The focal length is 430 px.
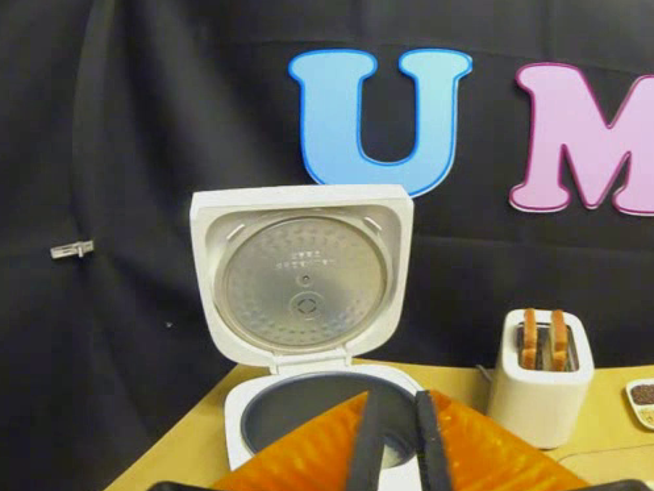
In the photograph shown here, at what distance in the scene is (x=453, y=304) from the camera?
74.6cm

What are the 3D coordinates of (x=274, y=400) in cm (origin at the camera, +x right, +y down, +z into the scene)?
(-6.5, 20.2, 45.3)

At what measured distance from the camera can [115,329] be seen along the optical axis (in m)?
0.88

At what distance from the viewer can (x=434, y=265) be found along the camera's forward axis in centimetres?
73.7

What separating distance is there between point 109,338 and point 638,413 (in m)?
1.05

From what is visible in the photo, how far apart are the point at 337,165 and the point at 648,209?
582mm

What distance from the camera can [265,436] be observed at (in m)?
0.40

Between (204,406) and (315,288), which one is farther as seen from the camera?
(204,406)

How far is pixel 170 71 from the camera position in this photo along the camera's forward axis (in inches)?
29.44

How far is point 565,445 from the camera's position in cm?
46.7

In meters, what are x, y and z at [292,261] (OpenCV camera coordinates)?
(-0.037, 0.020, 0.452)

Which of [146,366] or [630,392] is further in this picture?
[146,366]

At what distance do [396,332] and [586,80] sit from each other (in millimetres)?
636

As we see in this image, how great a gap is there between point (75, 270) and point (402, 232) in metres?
0.75

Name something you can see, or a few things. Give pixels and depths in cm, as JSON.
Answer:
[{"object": "rice cooker", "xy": [280, 408], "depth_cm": 45.2}]

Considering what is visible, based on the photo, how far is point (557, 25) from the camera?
22.11 inches

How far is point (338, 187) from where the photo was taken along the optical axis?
422 millimetres

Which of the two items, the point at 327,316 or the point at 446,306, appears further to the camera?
the point at 446,306
